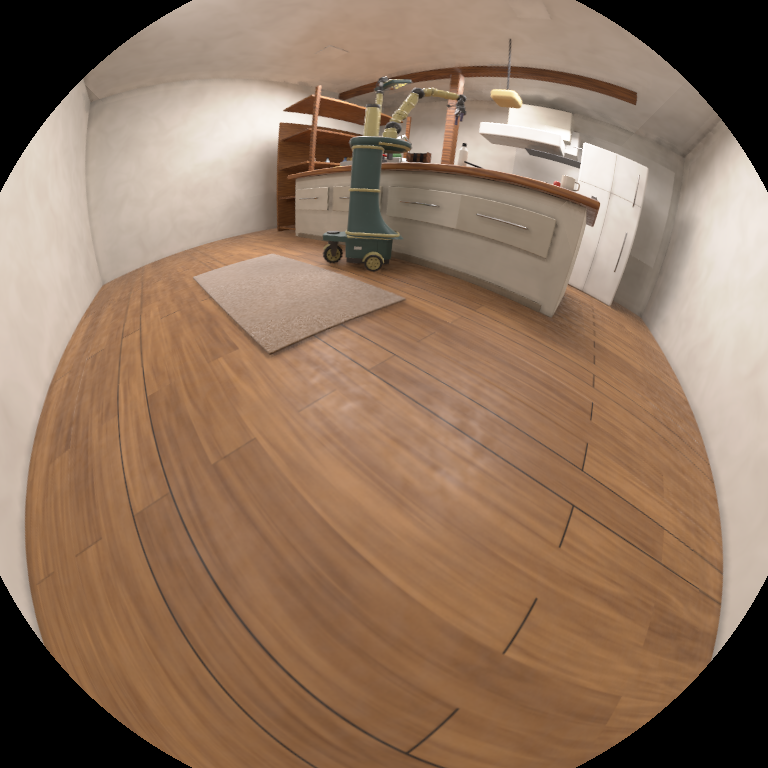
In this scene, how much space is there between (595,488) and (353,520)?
0.69 metres

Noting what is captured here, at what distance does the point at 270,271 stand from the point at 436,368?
145.0cm

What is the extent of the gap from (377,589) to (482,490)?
1.083 feet

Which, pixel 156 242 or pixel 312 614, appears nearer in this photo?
pixel 312 614

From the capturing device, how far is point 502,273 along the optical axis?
1.59 m

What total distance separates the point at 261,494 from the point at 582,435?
0.98m

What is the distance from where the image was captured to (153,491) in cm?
42.6

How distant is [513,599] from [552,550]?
0.514 ft

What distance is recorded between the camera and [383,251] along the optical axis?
5.504 ft

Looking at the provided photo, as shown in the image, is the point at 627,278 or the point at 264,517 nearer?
the point at 264,517

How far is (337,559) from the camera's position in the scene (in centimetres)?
41.3

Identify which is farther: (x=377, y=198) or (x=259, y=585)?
(x=377, y=198)

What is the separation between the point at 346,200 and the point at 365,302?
1701mm

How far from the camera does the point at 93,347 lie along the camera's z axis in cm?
83.8

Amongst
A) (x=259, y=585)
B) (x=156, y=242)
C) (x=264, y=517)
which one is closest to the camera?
(x=259, y=585)

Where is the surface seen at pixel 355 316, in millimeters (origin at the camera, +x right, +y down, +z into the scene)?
(-127, -302, 1124)

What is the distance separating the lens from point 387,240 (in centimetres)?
162.6

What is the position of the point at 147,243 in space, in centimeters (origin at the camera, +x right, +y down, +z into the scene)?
(-350.7, -208.3, 226.6)

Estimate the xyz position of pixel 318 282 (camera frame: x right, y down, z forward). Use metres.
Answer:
(-0.397, -0.615, 1.451)

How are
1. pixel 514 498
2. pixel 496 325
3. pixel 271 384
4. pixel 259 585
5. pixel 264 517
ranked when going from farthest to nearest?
pixel 496 325, pixel 271 384, pixel 514 498, pixel 264 517, pixel 259 585

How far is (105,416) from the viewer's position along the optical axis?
0.54 meters

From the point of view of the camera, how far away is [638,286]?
2.45 m

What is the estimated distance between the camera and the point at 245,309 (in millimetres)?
1132
